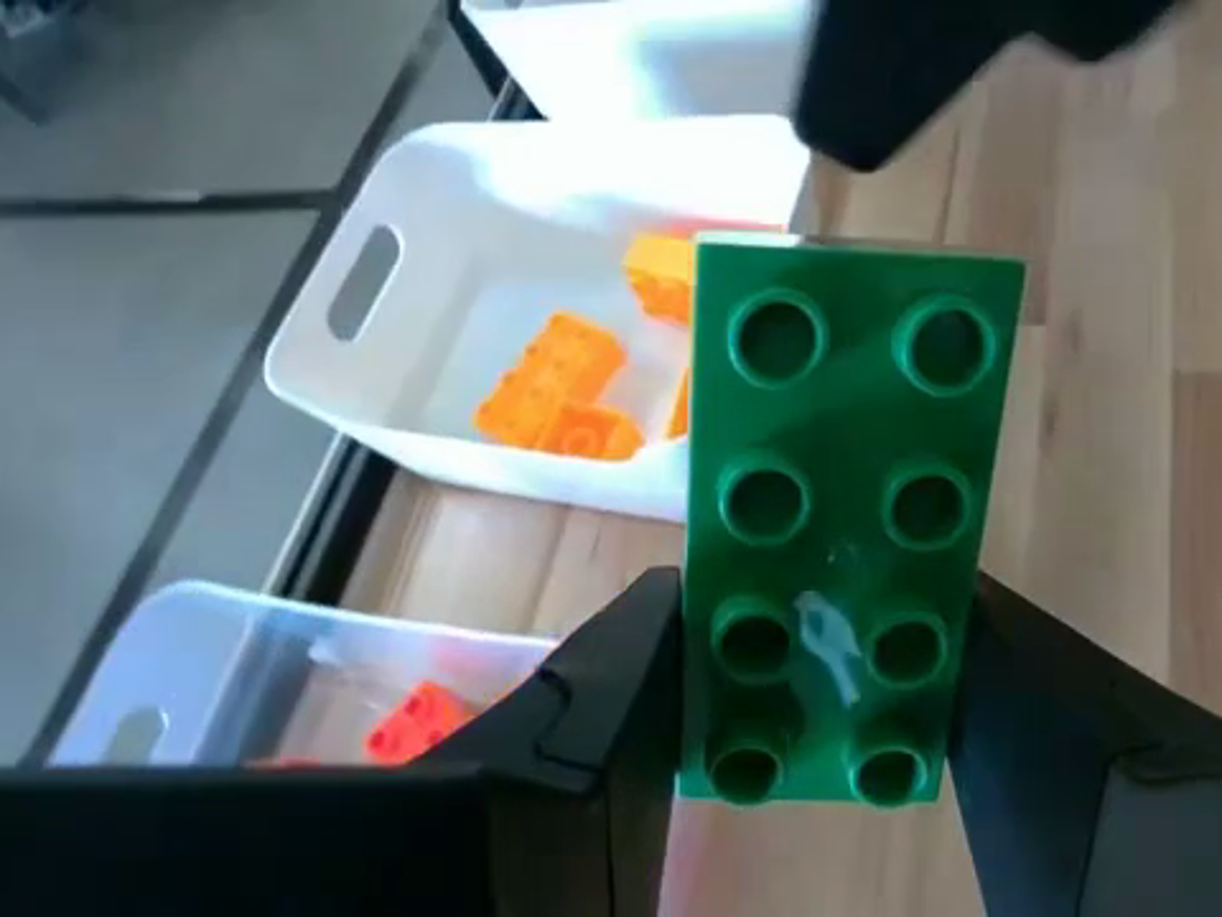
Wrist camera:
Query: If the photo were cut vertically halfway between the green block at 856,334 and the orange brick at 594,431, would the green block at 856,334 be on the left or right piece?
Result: right
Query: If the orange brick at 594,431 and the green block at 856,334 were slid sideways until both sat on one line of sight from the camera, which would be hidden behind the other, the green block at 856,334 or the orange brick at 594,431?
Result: the orange brick
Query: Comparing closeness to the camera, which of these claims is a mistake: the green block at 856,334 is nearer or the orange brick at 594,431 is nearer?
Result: the orange brick is nearer
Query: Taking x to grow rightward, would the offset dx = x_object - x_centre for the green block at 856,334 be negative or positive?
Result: positive
